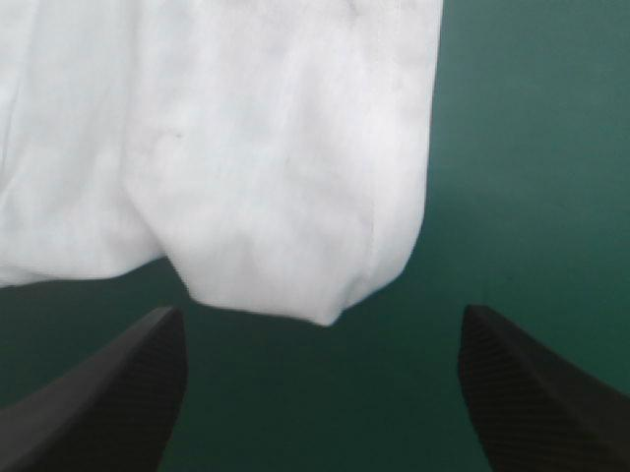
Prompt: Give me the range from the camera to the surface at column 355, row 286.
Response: 178 mm

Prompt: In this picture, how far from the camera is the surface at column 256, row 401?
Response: 192 mm

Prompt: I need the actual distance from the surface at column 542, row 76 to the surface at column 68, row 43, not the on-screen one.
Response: 165 mm

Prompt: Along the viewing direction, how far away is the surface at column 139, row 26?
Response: 167 mm

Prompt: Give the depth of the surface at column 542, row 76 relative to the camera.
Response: 170 mm

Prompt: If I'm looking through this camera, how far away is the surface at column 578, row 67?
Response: 169 mm

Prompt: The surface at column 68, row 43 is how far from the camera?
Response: 170 mm

